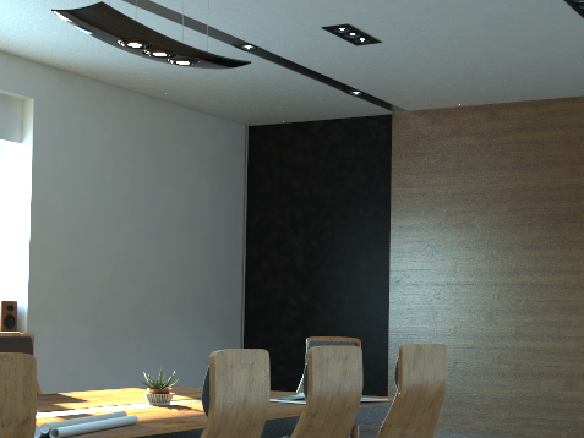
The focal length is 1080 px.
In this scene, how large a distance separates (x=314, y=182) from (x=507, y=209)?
259cm

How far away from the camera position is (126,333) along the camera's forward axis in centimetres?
1186

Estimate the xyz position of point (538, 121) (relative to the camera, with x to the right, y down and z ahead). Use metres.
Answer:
(2.71, -1.07, 11.89)

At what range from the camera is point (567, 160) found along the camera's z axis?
1167cm

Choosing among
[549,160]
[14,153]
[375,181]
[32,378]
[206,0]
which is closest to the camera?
[32,378]

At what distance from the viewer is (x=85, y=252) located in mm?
11351

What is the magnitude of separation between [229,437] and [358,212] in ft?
32.1

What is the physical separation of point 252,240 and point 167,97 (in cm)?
236

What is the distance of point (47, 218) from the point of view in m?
10.9

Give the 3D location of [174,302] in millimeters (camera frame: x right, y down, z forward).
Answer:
(-1353, 973, 12601)

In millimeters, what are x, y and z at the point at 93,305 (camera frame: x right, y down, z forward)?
(-2064, 906, 11428)

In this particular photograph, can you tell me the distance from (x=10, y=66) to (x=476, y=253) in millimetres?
5318

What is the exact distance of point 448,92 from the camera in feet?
38.3

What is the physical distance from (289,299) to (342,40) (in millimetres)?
4571

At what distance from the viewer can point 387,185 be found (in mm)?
12889

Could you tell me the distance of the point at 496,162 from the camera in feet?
39.7

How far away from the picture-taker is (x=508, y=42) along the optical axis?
956 cm

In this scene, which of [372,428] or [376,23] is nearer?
[376,23]

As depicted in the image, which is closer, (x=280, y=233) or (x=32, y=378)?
(x=32, y=378)

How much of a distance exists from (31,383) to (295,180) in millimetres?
10843

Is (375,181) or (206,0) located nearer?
(206,0)

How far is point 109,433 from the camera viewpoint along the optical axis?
392 centimetres

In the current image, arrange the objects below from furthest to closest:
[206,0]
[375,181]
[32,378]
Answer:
[375,181] > [206,0] > [32,378]
